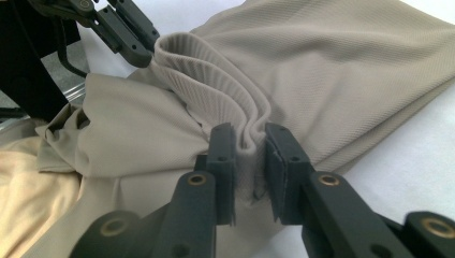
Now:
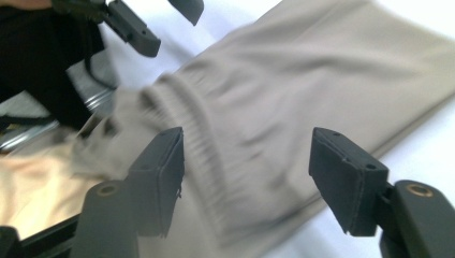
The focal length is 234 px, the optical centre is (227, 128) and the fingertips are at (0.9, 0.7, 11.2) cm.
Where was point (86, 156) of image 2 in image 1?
[54, 151]
